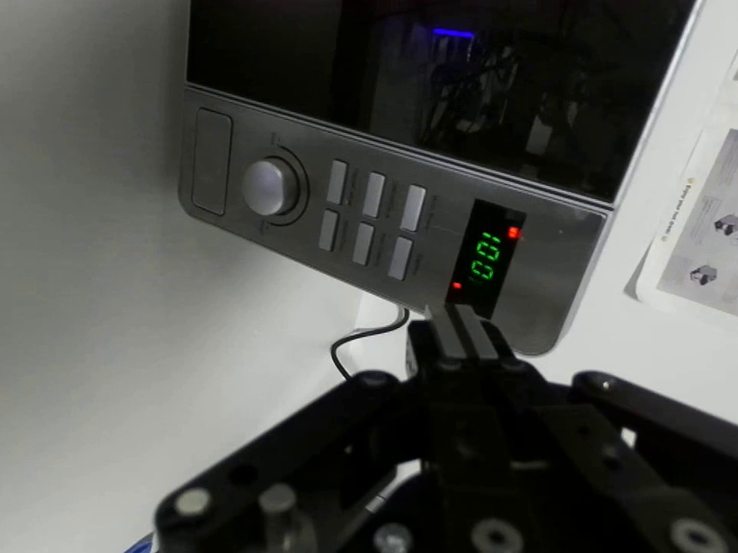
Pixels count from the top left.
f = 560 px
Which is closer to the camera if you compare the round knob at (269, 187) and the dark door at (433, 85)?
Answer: The dark door
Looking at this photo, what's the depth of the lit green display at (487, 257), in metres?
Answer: 0.269 metres
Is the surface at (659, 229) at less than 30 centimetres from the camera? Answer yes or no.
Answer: No
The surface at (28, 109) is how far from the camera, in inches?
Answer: 11.1 inches
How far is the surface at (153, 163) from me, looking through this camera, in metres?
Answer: 0.363 metres
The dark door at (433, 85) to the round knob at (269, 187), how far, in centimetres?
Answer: 10.4 centimetres
